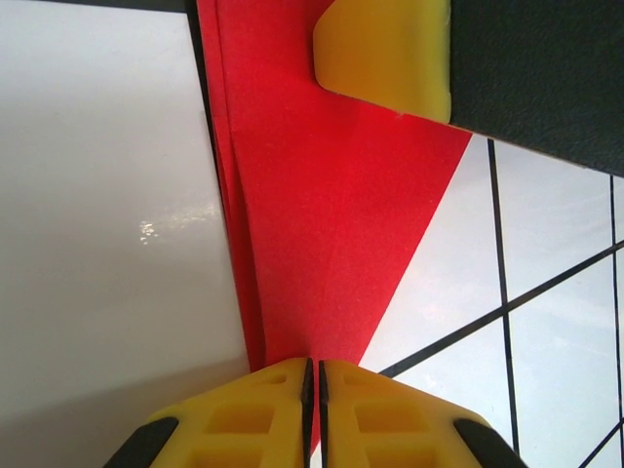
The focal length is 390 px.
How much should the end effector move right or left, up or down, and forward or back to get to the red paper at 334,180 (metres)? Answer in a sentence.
The move is 0.005 m right, 0.040 m up and 0.029 m forward.

